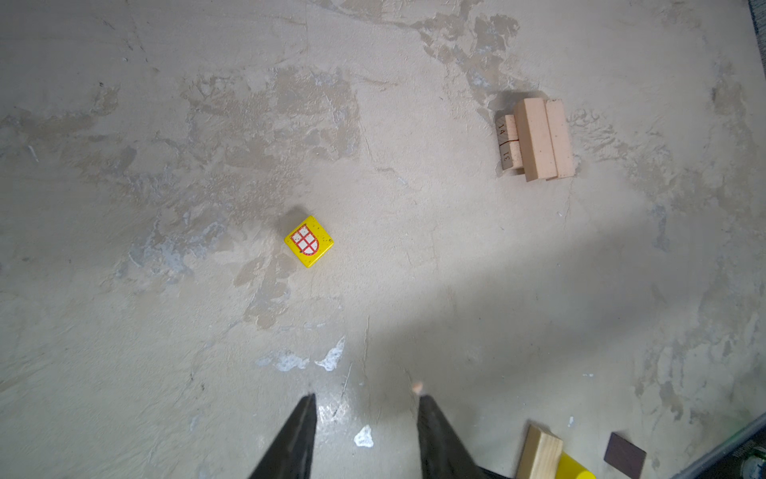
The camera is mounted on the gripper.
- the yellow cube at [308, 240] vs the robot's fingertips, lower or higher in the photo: Higher
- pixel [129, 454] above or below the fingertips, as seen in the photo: Below
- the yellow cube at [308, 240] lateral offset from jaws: Left by 44 mm
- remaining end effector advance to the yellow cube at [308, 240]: 125 mm
